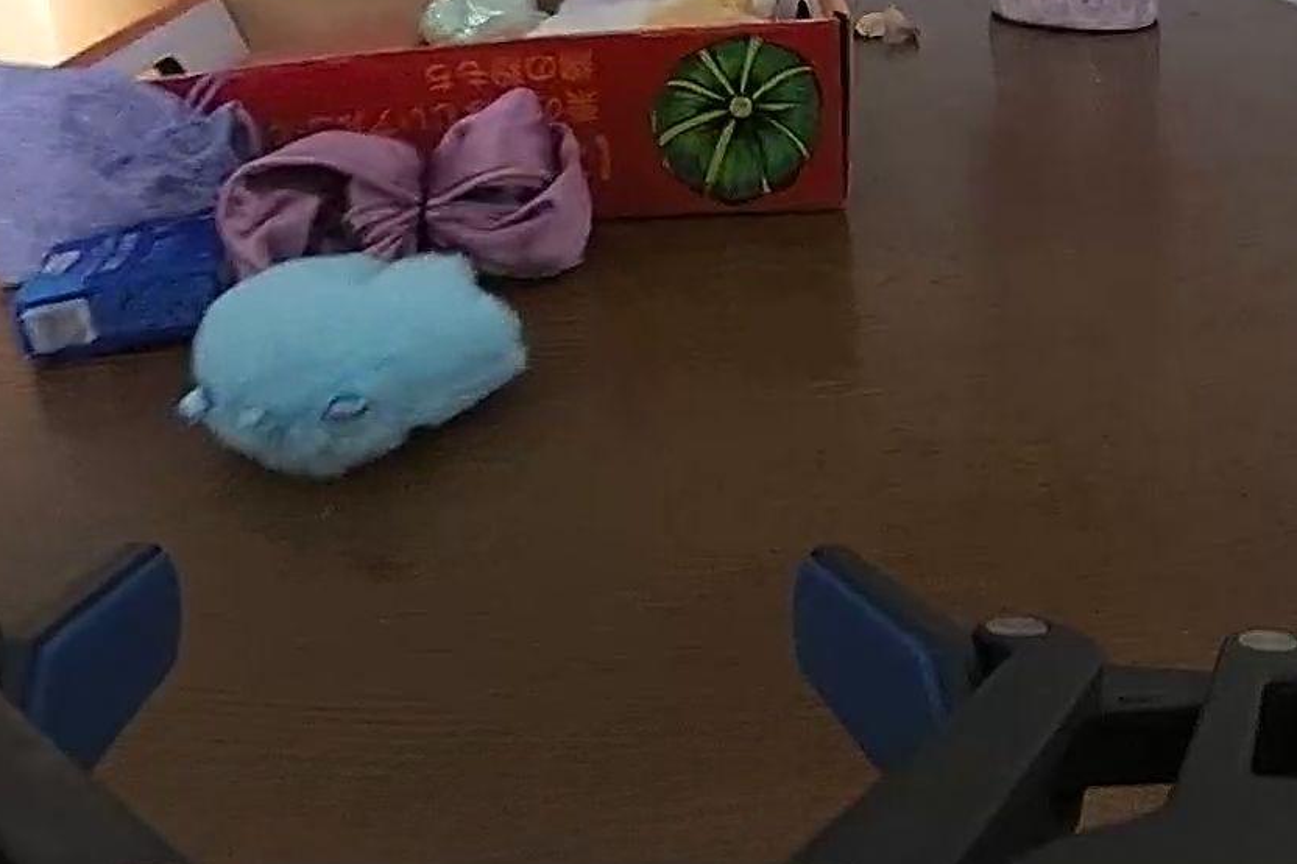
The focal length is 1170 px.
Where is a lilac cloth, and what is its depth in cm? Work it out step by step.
Location: (502, 194)
Edges: (226, 251), (582, 171)
Apparent size = √((582 - 226)² + (251 - 171)²) = 365 px
Physical size ≈ 11.5 cm
Depth = focal length × physical size / apparent size = 1170 × 11.5 / 365 = 36.9 cm
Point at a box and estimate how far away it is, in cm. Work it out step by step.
Location: (736, 116)
Edges: (223, 93), (848, 67)
Apparent size = √((848 - 223)² + (93 - 67)²) = 626 px
Physical size ≈ 22.4 cm
Depth = focal length × physical size / apparent size = 1170 × 22.4 / 626 = 41.9 cm
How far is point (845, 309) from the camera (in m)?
0.338
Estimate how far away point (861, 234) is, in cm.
38.7
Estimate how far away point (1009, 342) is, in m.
0.307
